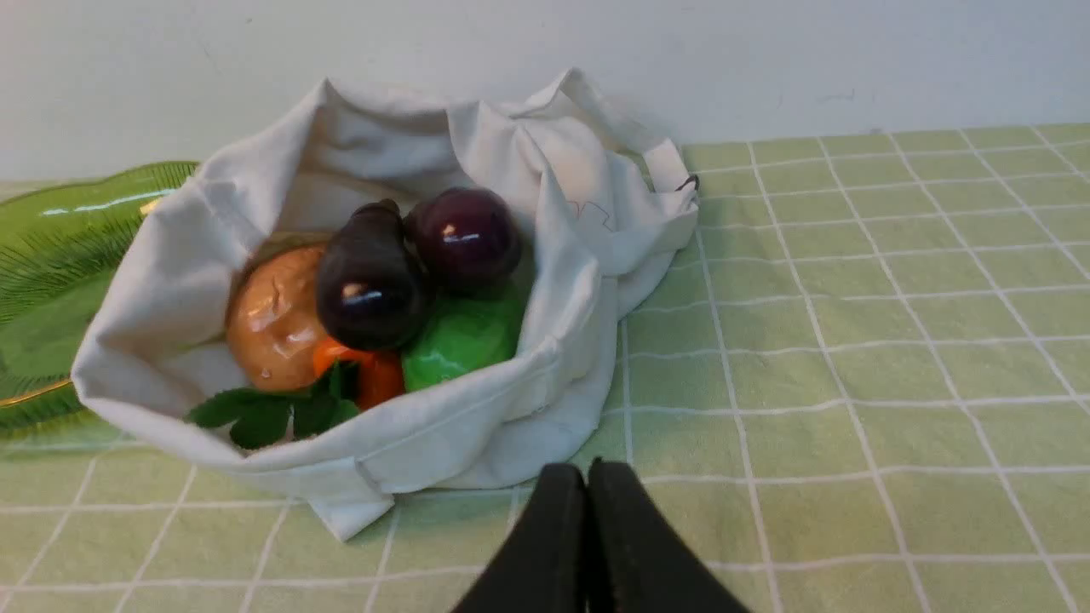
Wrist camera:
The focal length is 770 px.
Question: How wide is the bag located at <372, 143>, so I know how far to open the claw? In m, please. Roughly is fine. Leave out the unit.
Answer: 0.21

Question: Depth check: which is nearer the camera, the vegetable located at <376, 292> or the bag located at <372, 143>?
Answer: vegetable

